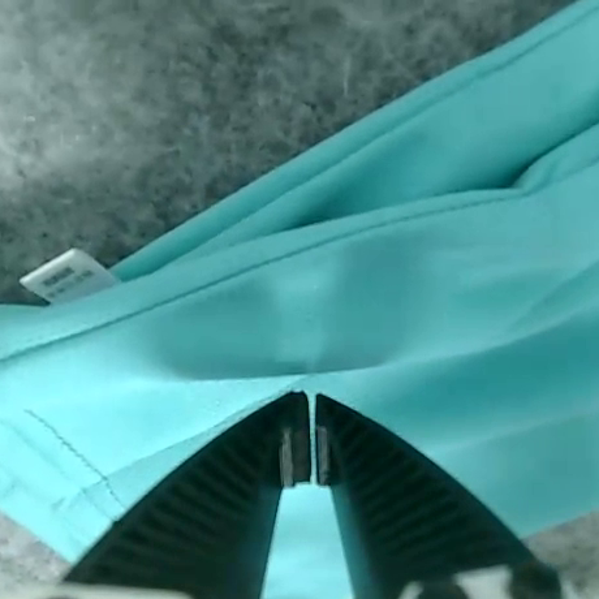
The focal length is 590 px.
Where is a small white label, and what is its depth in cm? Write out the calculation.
Position in the image: (68, 276)
Edges: (28, 290), (101, 264)
Span in the image = sqrt((101 - 28)^2 + (290 - 264)^2) = 77 px
True span ≈ 1.7 cm
Depth = focal length * true span / span in the image = 590 * 1.7 / 77 = 13.0 cm
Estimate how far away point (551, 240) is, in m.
0.121
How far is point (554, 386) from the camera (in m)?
0.151
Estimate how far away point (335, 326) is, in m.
0.130
